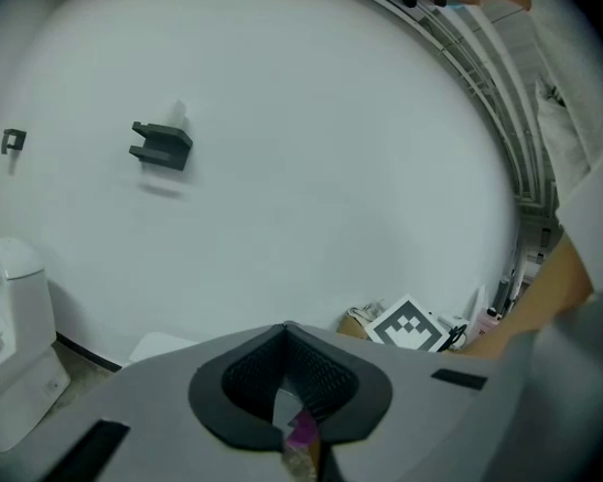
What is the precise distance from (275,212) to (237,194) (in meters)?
0.13

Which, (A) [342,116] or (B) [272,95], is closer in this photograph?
(B) [272,95]

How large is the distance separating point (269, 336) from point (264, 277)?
1.568ft

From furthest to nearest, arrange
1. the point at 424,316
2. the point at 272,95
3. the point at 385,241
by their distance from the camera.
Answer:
the point at 385,241, the point at 272,95, the point at 424,316

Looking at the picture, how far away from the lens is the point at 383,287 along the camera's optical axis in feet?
2.38

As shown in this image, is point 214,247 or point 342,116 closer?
point 214,247

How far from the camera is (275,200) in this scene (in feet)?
1.71

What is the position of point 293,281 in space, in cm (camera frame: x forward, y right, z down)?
(58.6, -2.7, 14.7)

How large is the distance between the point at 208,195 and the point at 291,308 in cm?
48.9

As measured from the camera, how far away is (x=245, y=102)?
0.43m

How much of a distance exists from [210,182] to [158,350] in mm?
530

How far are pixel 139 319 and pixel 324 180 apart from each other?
86.9 centimetres

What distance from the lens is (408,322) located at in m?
0.14

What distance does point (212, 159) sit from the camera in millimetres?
441

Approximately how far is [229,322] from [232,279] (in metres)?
0.17

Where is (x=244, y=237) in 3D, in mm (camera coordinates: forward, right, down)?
(510, -182, -11)

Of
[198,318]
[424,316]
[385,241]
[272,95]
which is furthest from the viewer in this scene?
[385,241]

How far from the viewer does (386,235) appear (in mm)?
677

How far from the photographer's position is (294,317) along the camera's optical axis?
2.011 ft

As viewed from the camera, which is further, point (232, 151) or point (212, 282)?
point (212, 282)

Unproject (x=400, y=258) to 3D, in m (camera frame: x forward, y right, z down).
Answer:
(0.729, 0.467, 0.081)

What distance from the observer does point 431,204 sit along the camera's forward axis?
749mm

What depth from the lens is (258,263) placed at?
0.54 metres
